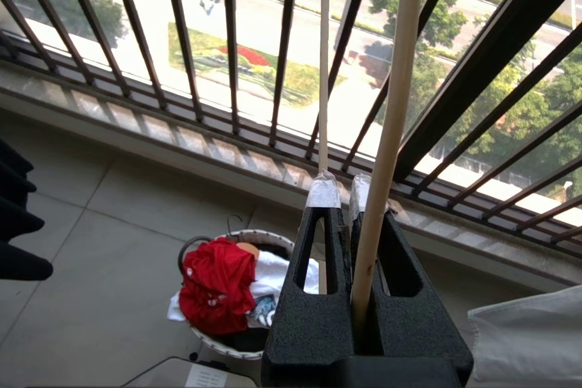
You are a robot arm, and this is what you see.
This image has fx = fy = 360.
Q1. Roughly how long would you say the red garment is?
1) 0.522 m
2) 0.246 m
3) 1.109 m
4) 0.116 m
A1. 2) 0.246 m

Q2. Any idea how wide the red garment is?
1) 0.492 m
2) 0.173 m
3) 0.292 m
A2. 2) 0.173 m

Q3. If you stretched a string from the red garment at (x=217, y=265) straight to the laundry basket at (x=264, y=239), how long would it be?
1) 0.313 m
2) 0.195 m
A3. 2) 0.195 m

